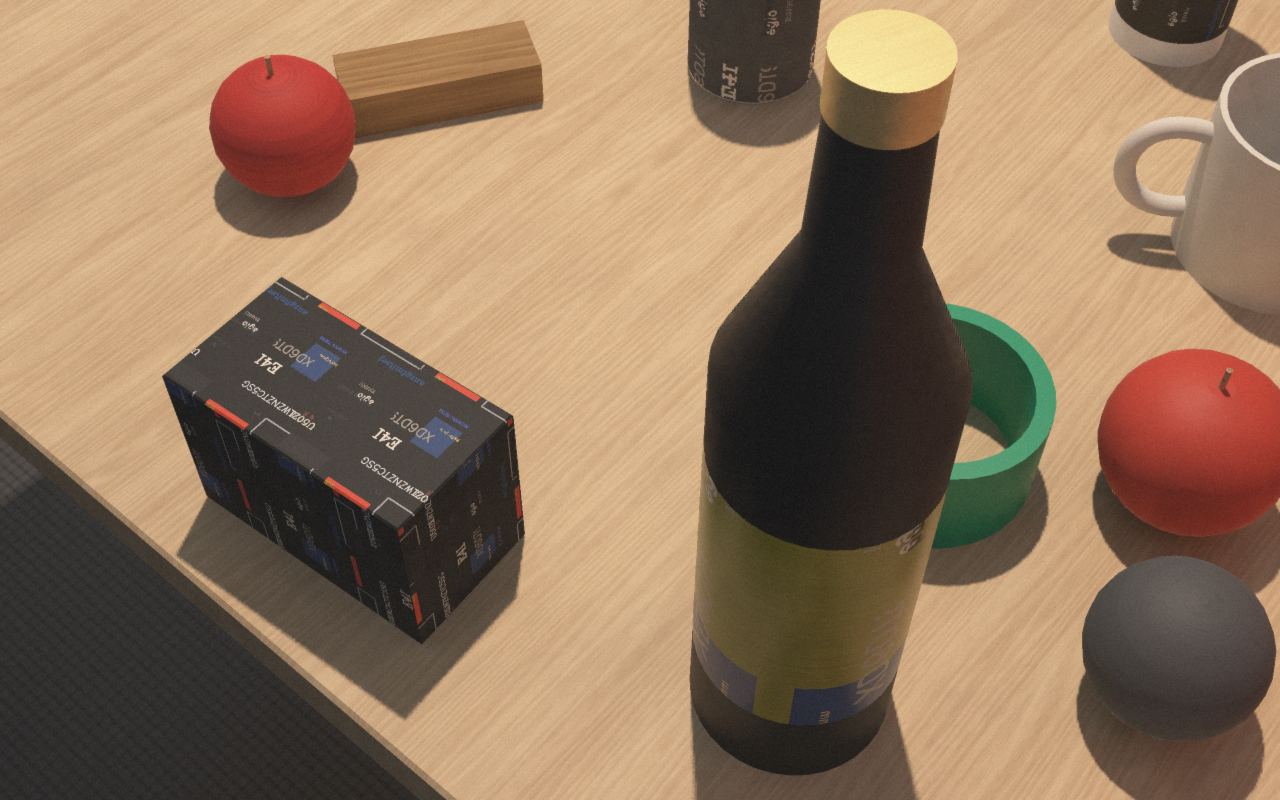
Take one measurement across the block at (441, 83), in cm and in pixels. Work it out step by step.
True size ≈ 4.4 cm
Endpoints: (432, 37), (448, 119)
Size in the image = √((448 − 432)² + (119 − 37)²) = 84 px
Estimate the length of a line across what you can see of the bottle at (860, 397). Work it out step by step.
True size ≈ 7.3 cm
Endpoints: (709, 357), (963, 425)
Size in the image = √((963 − 709)² + (425 − 357)²) = 263 px
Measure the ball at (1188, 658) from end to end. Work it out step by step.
True size ≈ 6.5 cm
Endpoints: (1110, 580), (1247, 717)
Size in the image = √((1247 − 1110)² + (717 − 580)²) = 194 px
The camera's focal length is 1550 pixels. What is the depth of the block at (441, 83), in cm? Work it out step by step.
Distance from the camera = focal length × true size / size in the image = 1550 × 4.4 / 84 = 81.2 cm
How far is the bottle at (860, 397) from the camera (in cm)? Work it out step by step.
Distance from the camera = focal length × true size / size in the image = 1550 × 7.3 / 263 = 43.0 cm
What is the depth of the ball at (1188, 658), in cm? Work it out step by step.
Distance from the camera = focal length × true size / size in the image = 1550 × 6.5 / 194 = 51.9 cm
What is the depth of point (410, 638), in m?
0.601
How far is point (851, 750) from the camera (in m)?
0.563
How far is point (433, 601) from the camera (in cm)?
58.9
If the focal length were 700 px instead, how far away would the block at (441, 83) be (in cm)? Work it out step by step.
Distance from the camera = focal length × true size / size in the image = 700 × 4.4 / 84 = 36.7 cm
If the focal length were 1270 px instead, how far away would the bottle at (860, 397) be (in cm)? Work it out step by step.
Distance from the camera = focal length × true size / size in the image = 1270 × 7.3 / 263 = 35.3 cm
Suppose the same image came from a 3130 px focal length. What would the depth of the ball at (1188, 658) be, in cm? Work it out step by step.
Distance from the camera = focal length × true size / size in the image = 3130 × 6.5 / 194 = 104.9 cm
